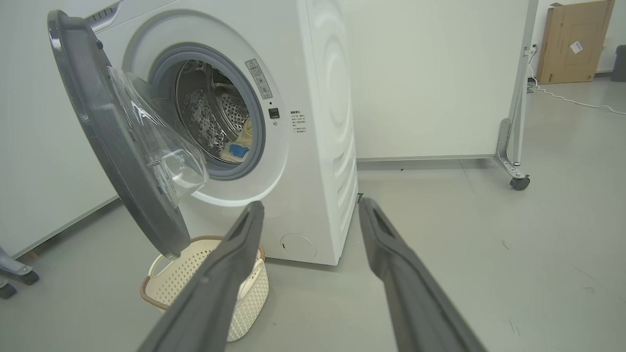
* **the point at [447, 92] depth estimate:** 94.8 centimeters
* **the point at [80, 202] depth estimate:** 109.3 centimeters
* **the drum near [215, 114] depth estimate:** 78.3 centimeters
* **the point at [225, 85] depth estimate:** 80.0 centimeters
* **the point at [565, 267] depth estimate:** 56.6 centimeters
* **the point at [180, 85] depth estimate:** 63.6 centimeters
